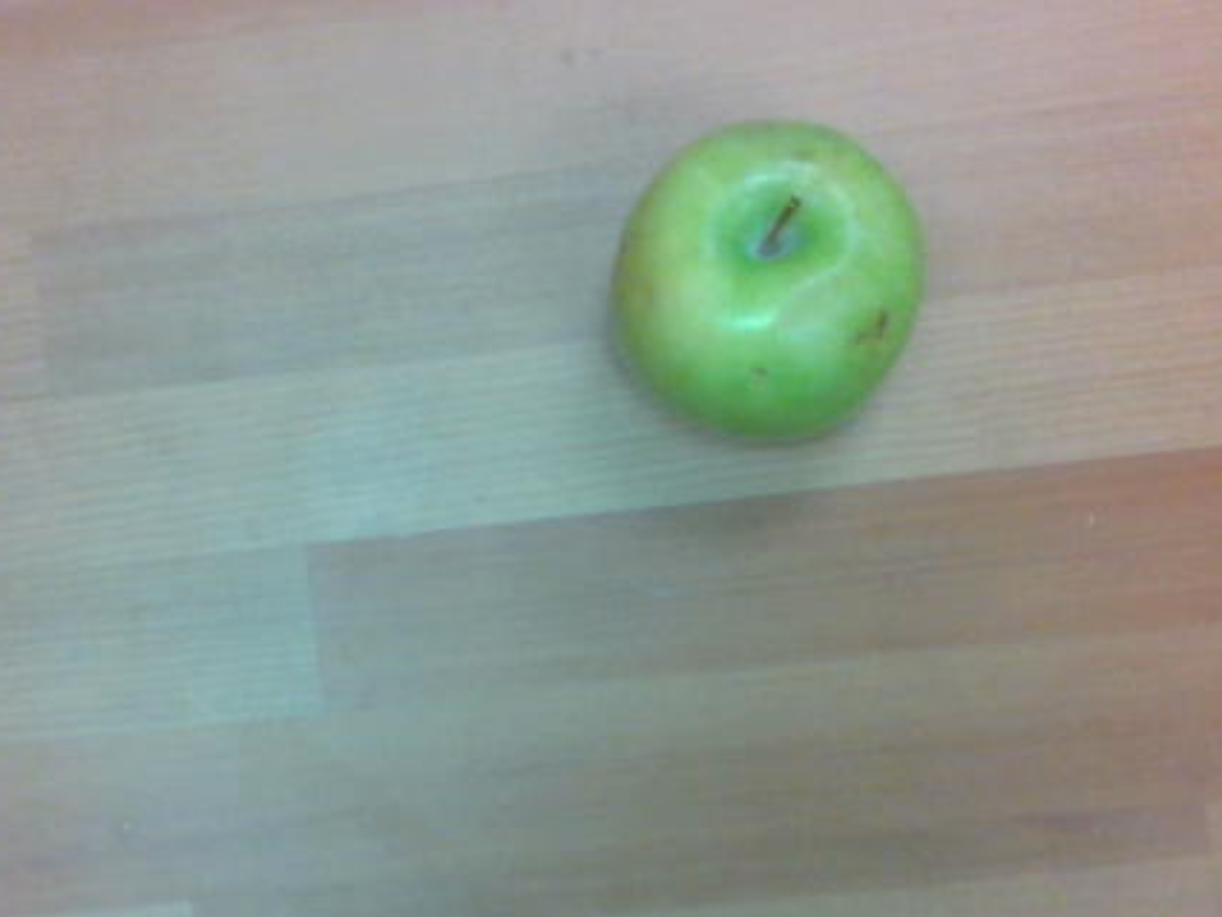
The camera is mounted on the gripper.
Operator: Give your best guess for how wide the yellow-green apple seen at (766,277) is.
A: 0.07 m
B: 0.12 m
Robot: A
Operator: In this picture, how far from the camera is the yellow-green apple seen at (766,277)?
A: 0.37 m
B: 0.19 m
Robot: A
